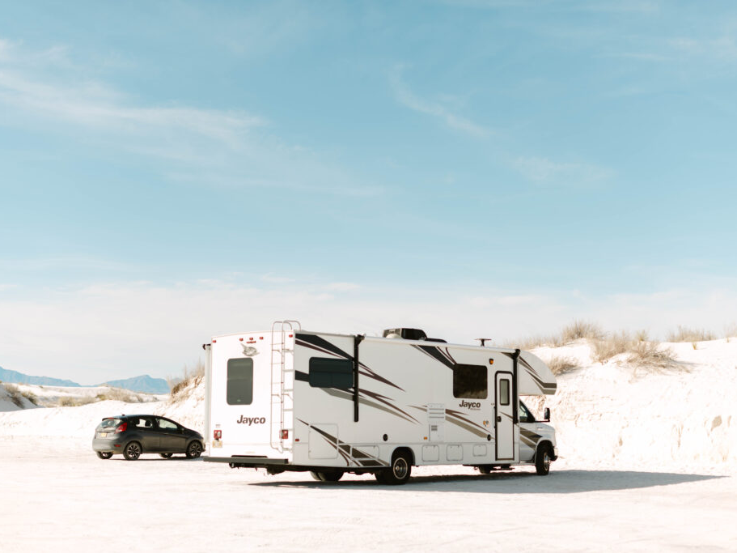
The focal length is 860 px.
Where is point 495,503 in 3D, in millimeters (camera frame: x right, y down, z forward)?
(2158, 3850, 14676)

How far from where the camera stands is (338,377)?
1733cm

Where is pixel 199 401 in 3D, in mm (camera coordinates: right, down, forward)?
(-7845, 5826, 40165)

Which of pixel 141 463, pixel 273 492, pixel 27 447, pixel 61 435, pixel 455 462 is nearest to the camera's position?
pixel 273 492

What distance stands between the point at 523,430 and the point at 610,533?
9782mm

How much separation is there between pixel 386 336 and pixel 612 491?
5707 mm

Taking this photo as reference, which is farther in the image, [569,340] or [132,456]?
[569,340]

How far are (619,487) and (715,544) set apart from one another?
8.00m

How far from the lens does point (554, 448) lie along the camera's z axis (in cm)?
2183

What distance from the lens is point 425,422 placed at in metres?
18.7

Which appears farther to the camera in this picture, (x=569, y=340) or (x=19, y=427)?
(x=19, y=427)

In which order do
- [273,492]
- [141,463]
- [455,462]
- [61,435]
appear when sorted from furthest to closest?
[61,435] → [141,463] → [455,462] → [273,492]

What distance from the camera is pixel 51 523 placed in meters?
11.6

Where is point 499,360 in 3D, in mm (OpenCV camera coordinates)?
(3113, 2002, 20515)

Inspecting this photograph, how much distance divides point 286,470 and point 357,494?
1.84m

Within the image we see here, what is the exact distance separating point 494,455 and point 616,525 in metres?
8.24

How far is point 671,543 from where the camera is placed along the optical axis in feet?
34.1

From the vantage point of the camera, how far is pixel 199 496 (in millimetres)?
15093

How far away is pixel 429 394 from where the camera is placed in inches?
742

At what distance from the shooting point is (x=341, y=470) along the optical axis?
1747 centimetres

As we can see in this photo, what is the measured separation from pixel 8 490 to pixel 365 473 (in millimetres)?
7231

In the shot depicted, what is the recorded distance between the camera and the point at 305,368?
55.2 feet

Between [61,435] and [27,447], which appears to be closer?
[27,447]
